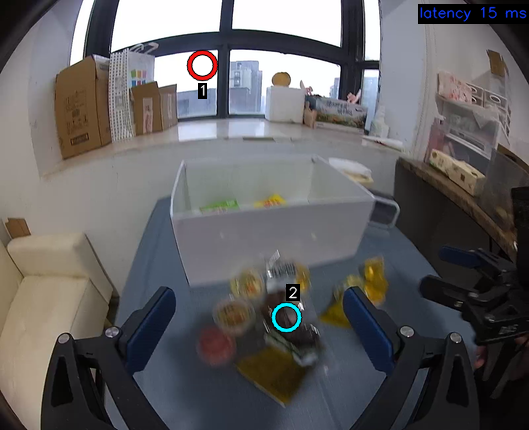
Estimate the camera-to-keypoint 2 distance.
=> I'd estimate 22.5 cm.
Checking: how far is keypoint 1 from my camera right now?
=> The depth is 76.1 cm.
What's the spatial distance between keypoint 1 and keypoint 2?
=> Roughly 113.8 cm in a straight line.
